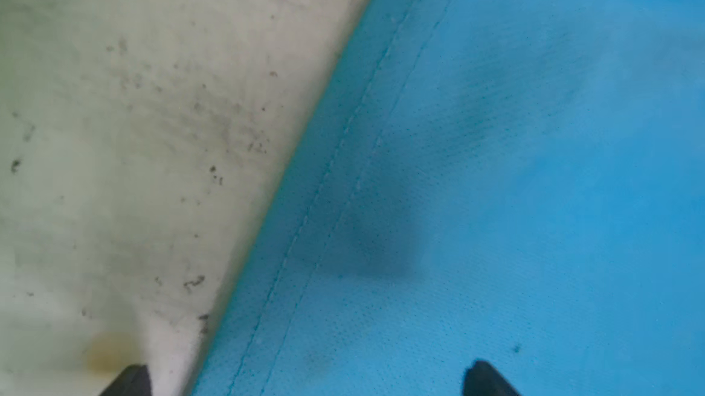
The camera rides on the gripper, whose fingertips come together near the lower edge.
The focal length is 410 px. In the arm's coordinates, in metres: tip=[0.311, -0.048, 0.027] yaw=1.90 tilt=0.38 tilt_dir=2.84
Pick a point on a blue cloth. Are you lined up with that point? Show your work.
Blue cloth: pixel (591, 190)
Where the gripper would land: (292, 352)
Offset right in the picture ≈ 0.089 m
Offset up in the picture ≈ 0.038 m
Picture right, in the arm's axes = (cos(yaw), sin(yaw)) = (cos(1.90), sin(1.90)) = (-0.323, 0.946)
Picture up, in the arm's axes = (-sin(yaw), cos(yaw)) = (-0.946, -0.323)
Move = offset right * picture right + offset up * picture up = 0.089 * (-0.323, 0.946) + 0.038 * (-0.946, -0.323) = (-0.065, 0.072) m
New position = tip + move = (0.311, -0.048) + (-0.065, 0.072) = (0.246, 0.024) m
Distance to move = sqrt((-0.065)^2 + 0.072^2) = 0.097 m
Lined up (within 0.02 m)? 0.097 >= 0.02, so no
